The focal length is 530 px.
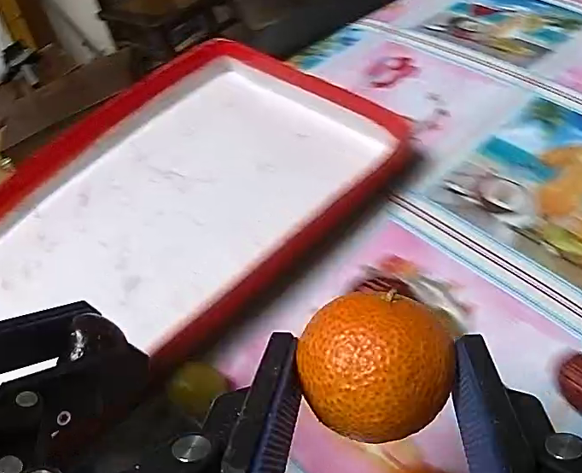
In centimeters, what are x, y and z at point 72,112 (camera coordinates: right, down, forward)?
(-51.6, -27.7, 112.2)

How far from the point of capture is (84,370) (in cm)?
15.9

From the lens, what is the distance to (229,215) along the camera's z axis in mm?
311

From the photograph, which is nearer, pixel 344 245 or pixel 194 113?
pixel 344 245

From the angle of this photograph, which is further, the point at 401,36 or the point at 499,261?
the point at 401,36

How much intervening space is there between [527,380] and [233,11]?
4.348 ft

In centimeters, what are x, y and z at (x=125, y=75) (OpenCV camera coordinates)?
(-40.0, -37.1, 116.0)

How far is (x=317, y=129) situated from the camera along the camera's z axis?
0.350m

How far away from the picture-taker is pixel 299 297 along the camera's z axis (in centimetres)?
27.0

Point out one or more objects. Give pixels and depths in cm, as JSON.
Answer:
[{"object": "tray", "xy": [343, 105], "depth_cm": 33.4}]

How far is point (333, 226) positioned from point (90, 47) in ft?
6.730

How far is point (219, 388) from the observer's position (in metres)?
0.231

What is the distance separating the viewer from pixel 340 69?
0.409 meters

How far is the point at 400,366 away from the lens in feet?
0.333

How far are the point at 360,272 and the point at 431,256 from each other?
3.8 cm

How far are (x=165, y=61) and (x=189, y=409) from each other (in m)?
1.338

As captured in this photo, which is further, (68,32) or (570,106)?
(68,32)

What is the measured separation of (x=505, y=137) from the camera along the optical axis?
1.022ft
